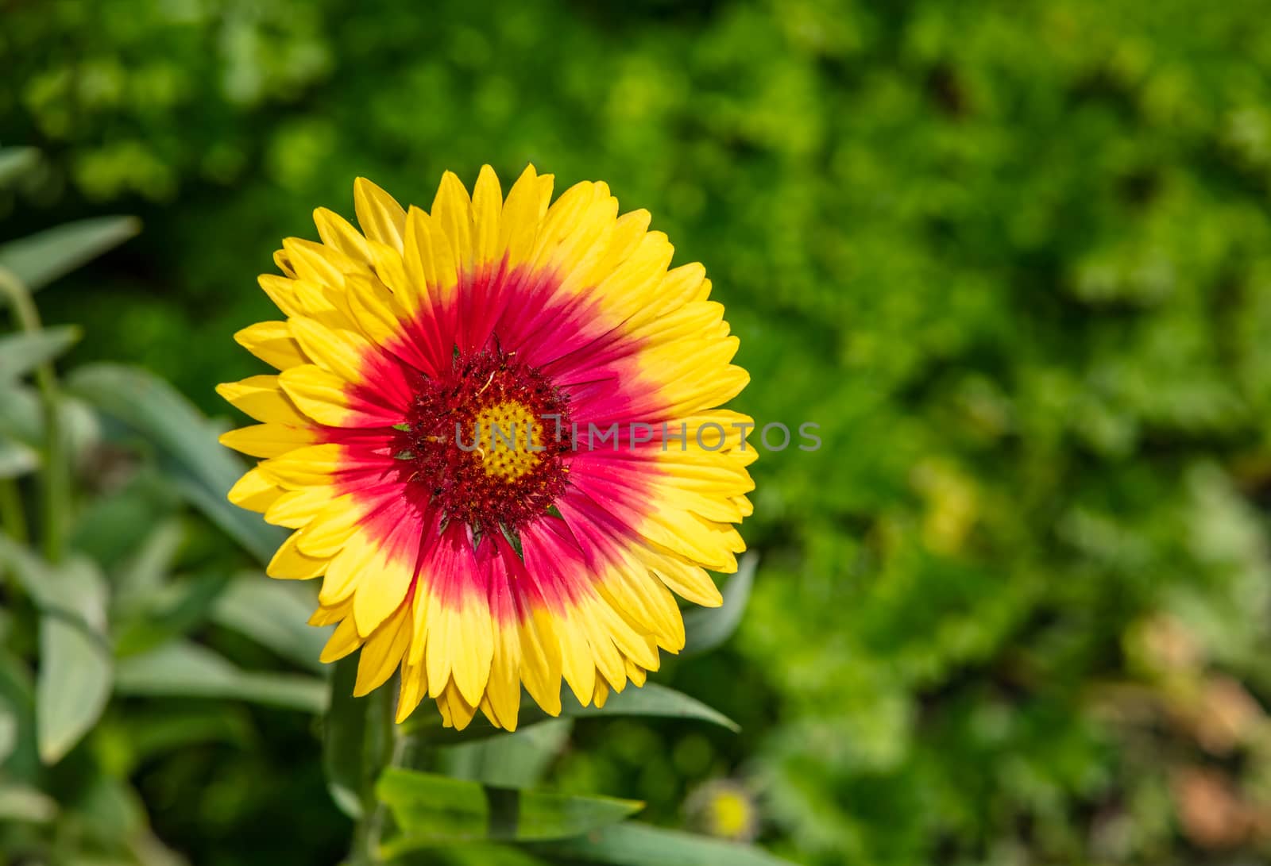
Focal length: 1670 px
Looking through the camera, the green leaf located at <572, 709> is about 0.22 m away.
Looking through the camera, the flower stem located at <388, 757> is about 0.23 m away.
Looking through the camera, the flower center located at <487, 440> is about 0.23 m away.
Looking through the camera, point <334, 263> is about 0.21 m away.
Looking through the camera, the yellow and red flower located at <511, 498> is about 0.23 m away.
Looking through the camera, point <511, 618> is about 0.22 m away.
